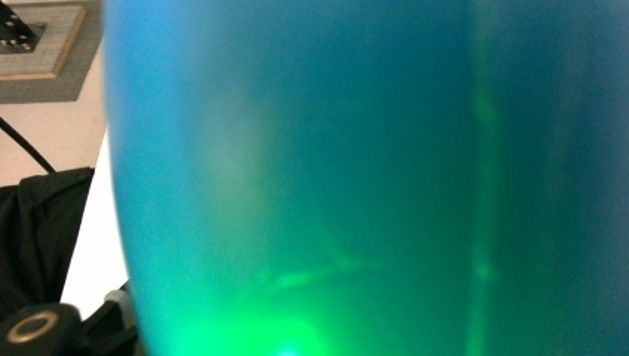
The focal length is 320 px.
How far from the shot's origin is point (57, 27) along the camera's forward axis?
1.324 meters

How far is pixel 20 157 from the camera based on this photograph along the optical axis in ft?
3.425

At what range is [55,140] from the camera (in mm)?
1082

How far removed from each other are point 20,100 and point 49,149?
0.962ft

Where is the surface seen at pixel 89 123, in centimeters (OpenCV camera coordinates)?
(-77.0, -18.5, 109.9)

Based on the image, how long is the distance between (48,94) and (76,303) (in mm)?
1320

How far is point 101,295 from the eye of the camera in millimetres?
221

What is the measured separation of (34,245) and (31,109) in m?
1.121

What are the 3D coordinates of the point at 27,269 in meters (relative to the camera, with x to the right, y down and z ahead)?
(-0.303, 0.097, 0.339)

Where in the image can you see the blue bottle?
(334, 149)

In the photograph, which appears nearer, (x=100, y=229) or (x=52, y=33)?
(x=100, y=229)

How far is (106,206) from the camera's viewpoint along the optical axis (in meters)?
0.254

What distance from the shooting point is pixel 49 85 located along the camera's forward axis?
119.9cm

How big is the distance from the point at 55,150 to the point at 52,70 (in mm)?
362

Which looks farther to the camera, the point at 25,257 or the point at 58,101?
the point at 58,101

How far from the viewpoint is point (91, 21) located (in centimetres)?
137.3

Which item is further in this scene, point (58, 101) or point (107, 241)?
point (58, 101)

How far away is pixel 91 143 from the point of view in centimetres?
106.1
